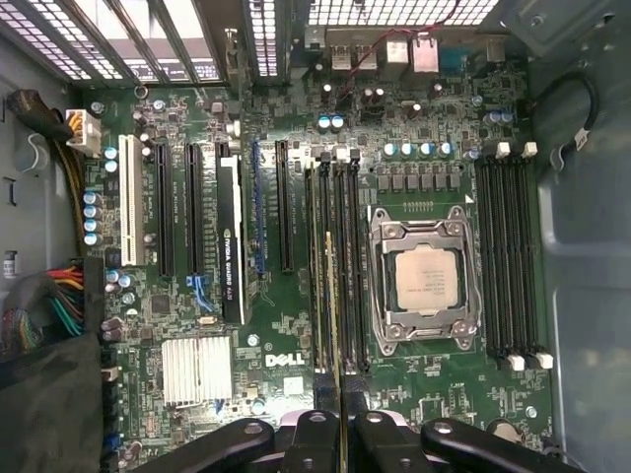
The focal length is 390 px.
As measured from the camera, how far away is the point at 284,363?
26.8 cm

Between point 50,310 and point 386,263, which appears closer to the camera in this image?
point 50,310

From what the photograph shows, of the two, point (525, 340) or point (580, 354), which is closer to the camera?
point (580, 354)

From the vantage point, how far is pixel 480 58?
27.2cm

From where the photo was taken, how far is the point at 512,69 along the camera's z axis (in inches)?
11.41

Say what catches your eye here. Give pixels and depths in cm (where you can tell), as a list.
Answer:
- black graphics card (232,237): 20.1 cm
- CPU socket (424,281): 26.9 cm
- silver heatsink (198,370): 25.6 cm
- ram (330,297)

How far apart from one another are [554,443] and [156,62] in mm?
374

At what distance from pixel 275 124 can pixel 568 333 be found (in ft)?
0.815

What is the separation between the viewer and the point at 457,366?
0.276m

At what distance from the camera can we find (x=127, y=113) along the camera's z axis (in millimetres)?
268

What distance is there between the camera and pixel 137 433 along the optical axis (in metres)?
0.259

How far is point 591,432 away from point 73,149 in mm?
380

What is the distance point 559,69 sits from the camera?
0.252 meters

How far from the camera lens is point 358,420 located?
116mm

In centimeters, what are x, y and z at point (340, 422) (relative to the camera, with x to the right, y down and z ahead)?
(0.8, 5.6, 12.0)

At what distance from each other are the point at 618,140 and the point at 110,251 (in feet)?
1.041

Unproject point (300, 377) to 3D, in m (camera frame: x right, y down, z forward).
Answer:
(-0.009, 0.093, 0.268)
